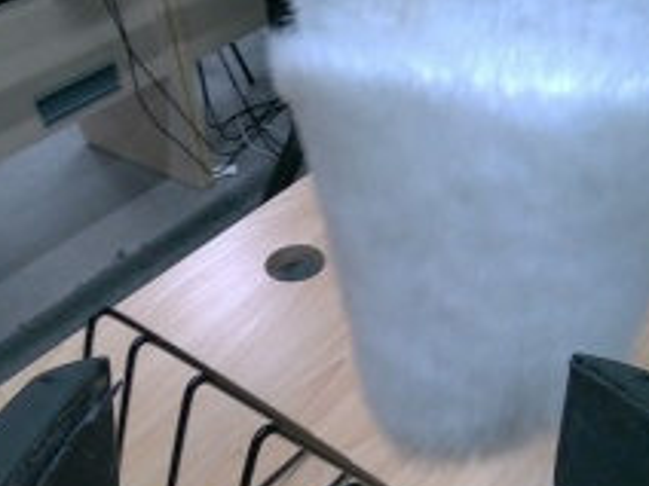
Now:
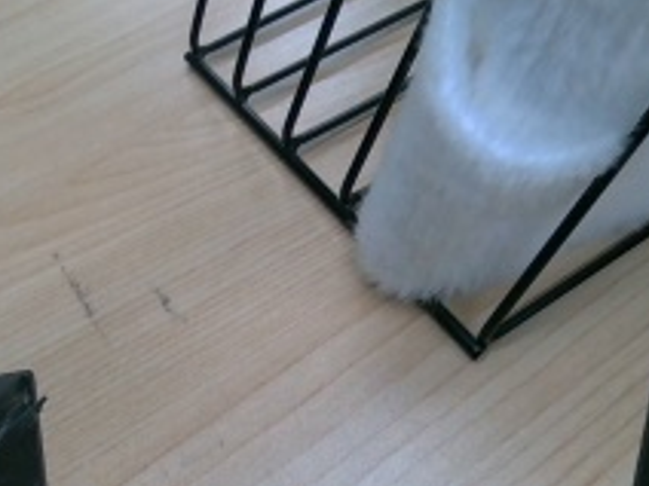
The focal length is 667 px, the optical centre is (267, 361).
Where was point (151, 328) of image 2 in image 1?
out of view
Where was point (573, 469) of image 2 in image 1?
out of view
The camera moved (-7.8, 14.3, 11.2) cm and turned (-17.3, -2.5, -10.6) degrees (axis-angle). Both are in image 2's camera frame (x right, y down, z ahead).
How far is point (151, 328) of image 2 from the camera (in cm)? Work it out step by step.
Same point in image 1: out of view, so can't triangulate
Depth ~ 19.9 cm
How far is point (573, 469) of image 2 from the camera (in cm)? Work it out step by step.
Same point in image 1: out of view, so can't triangulate
Depth ~ 16.9 cm
